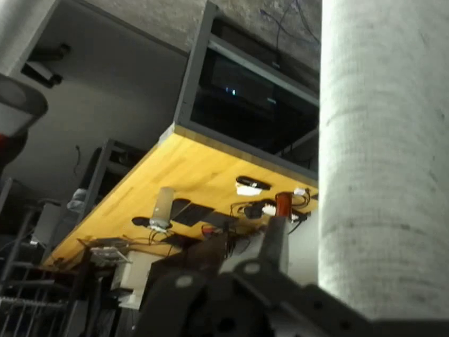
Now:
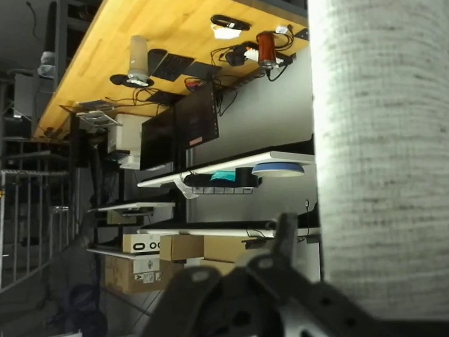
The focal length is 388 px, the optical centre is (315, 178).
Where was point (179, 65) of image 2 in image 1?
[199, 214]
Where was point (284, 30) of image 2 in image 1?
[302, 192]
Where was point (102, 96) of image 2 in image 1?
[120, 233]
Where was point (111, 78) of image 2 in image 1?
[133, 219]
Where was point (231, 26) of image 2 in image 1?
[254, 185]
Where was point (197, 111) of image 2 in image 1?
[209, 256]
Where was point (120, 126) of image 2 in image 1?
[129, 264]
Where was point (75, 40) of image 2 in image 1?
[110, 182]
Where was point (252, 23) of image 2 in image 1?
[273, 184]
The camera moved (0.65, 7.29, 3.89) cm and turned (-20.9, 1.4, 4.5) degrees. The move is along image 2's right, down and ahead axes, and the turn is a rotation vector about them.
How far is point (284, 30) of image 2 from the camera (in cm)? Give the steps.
Same point in image 1: (302, 192)
Lens distortion: small
Corrected for the turn = (302, 192) rotated by (20.9, -1.4, -4.5) degrees = (287, 47)
Parallax in y = 47 - 30 = 17 px
Pixels from centre = 47 - 178 = -131 px
Depth = (focal length × move down - pixels from centre × move ahead) / parallax = (388 × 7.29 - (-131) × 3.89) / 17 = (2828.52 - (-509.59)) / 17 = 3338.11 / 17 = 196.4 cm
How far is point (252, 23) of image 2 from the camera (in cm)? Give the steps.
Same point in image 1: (273, 184)
Lens distortion: small
Corrected for the turn = (273, 184) rotated by (20.9, -1.4, -4.5) degrees = (255, 41)
Parallax in y = 41 - 23 = 18 px
Pixels from centre = 41 - 178 = -137 px
Depth = (focal length × move down - pixels from centre × move ahead) / parallax = (388 × 7.29 - (-137) × 3.89) / 18 = (2828.52 - (-532.93)) / 18 = 3361.45 / 18 = 186.7 cm
